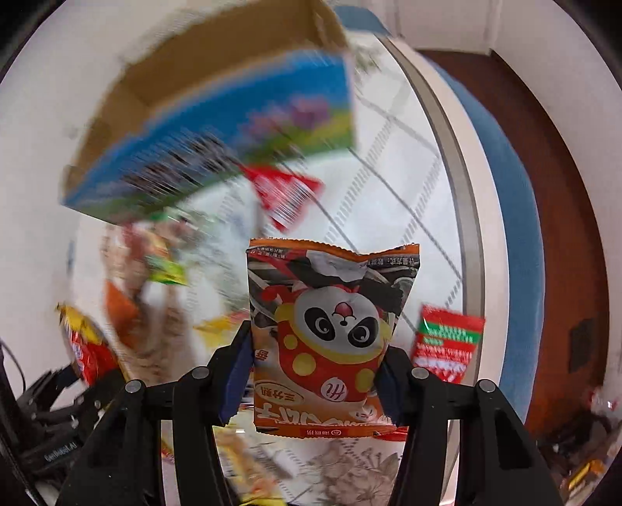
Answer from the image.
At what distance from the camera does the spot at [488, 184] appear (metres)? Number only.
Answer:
0.146
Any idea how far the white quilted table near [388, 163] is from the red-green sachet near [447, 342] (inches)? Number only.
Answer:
6.1
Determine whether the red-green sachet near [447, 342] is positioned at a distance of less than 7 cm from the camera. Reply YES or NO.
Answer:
NO
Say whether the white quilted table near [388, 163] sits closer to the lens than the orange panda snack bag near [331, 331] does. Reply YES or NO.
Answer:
NO
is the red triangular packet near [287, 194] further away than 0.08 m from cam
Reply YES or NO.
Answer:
YES
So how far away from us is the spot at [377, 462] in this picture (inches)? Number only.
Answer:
6.9
